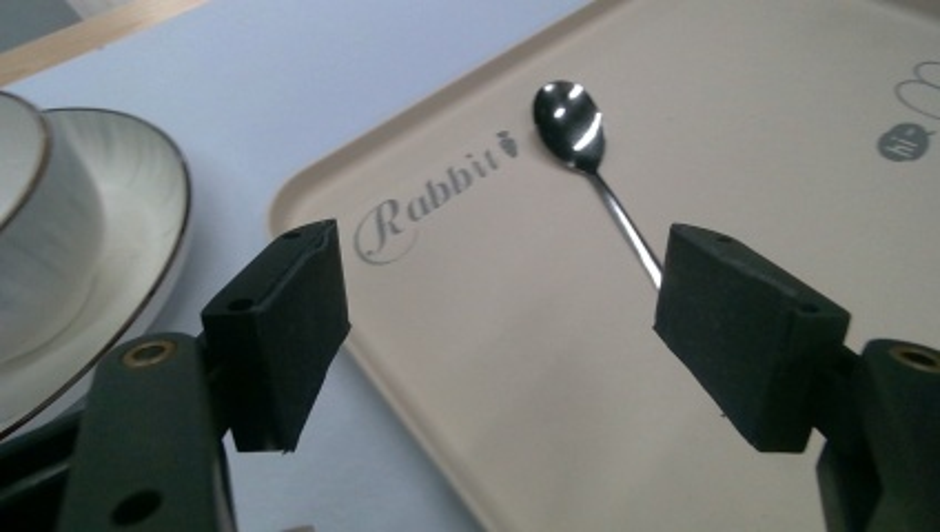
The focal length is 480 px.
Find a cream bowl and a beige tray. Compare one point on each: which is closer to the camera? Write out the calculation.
Cream bowl: at (49, 202), depth: about 15.7 cm
Beige tray: at (752, 91), depth: about 25.7 cm
Depths: 15.7 < 25.7
Closer: cream bowl
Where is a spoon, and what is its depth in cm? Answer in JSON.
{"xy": [566, 114], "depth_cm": 23.7}
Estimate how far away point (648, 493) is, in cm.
15.5
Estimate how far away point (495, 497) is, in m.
0.157
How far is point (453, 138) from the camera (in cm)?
25.1
